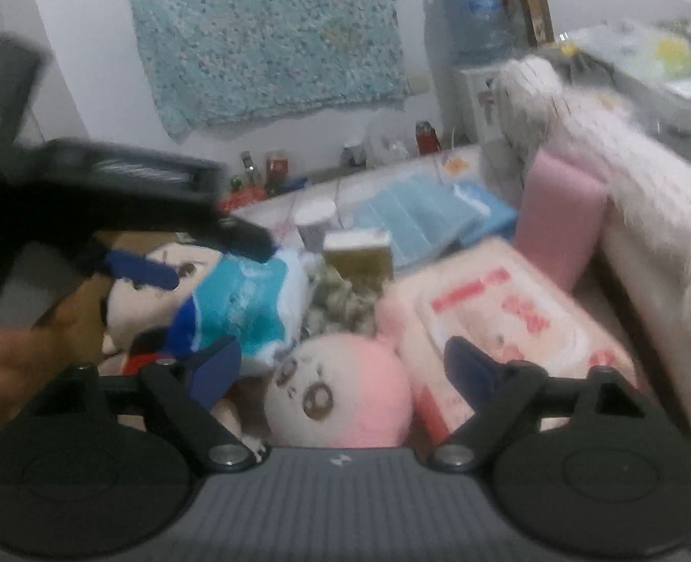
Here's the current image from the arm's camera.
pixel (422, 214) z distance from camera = 389 millimeters.
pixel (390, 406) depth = 204 millimeters.
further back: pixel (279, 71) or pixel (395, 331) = Pixel (279, 71).
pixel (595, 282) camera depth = 262 millimeters.
